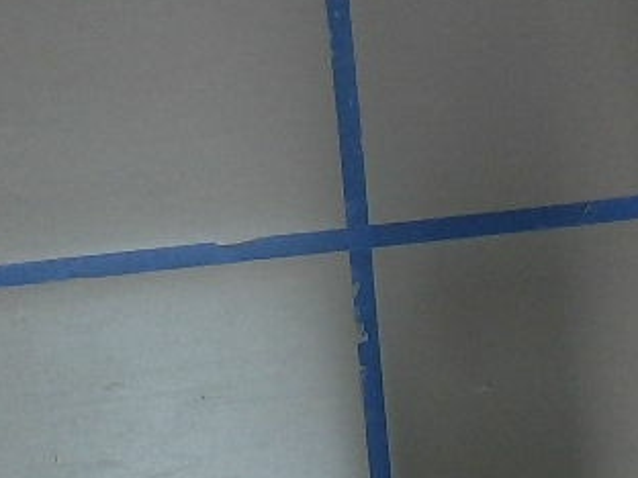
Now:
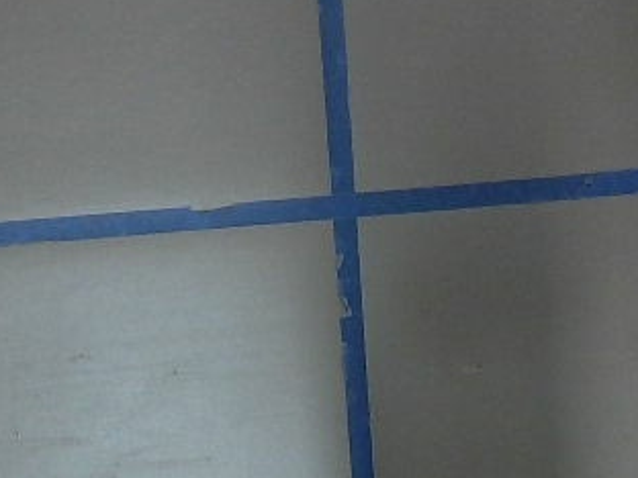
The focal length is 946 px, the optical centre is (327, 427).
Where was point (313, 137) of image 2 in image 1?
[329, 175]
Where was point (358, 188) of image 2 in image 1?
[372, 221]
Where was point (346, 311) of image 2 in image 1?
[363, 336]
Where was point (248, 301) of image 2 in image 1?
[271, 329]
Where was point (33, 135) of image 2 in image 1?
[68, 180]
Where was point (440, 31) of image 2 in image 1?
[446, 73]
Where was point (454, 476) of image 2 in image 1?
out of view
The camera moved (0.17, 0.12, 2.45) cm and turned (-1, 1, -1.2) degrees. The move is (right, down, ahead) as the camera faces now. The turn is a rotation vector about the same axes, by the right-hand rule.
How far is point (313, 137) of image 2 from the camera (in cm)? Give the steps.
Match in image 1: (329, 175)
Lens distortion: small
Without the rotation = (329, 175) rotated by (1, -1, 1.2) degrees = (318, 157)
Disparity in y = 157 - 137 = 20 px
Pixels from centre = 157 - 427 = -270 px
Depth = (focal length * move down - pixels from centre * move ahead) / disparity = (946 * 0.12 - (-270) * 2.45) / 20 = (113.52 - (-661.5)) / 20 = 775.02 / 20 = 38.8 cm
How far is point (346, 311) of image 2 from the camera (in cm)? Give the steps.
Match in image 1: (363, 336)
Lens distortion: small
Without the rotation = (363, 336) rotated by (1, -1, 1.2) degrees = (349, 320)
Disparity in y = 320 - 311 = 9 px, too small to triangulate
Depth by eye ≈ 41.3 cm
